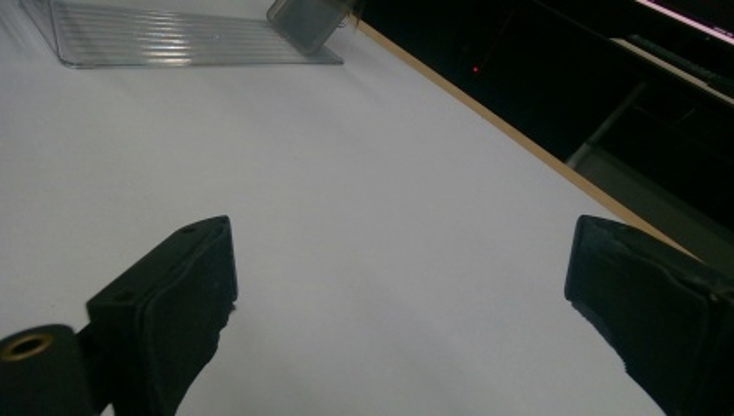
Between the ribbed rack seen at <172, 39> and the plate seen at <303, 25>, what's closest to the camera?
the ribbed rack
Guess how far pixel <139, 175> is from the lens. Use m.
0.194 metres
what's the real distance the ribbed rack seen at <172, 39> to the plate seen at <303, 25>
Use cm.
12.8 centimetres
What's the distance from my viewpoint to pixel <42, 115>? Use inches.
7.9 inches
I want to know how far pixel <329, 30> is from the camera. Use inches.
14.5 inches
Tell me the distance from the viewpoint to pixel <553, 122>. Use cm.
156.8 centimetres
